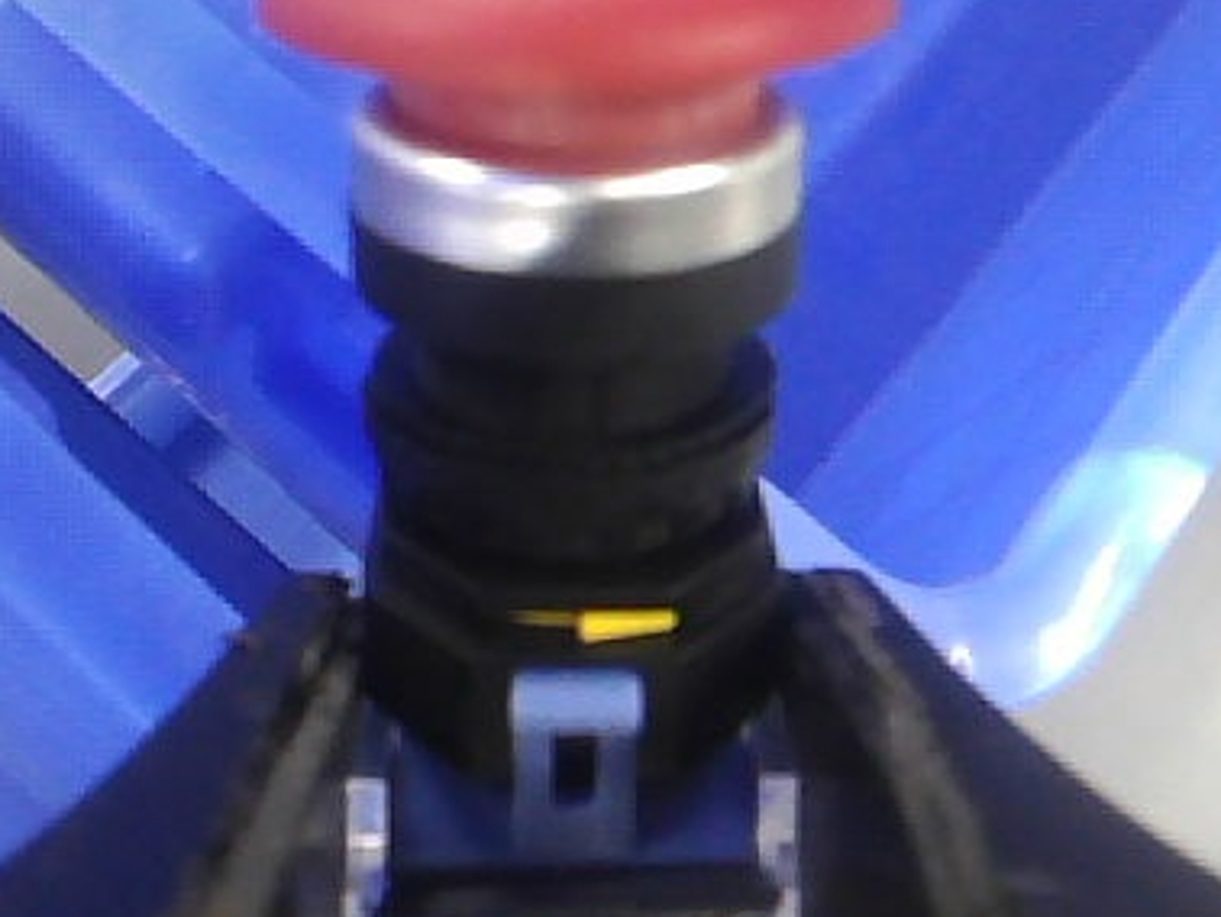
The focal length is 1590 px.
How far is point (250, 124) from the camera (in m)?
0.206
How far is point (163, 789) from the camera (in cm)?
8.2
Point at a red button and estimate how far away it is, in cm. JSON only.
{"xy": [570, 27], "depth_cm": 8.8}
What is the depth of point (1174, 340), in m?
0.221
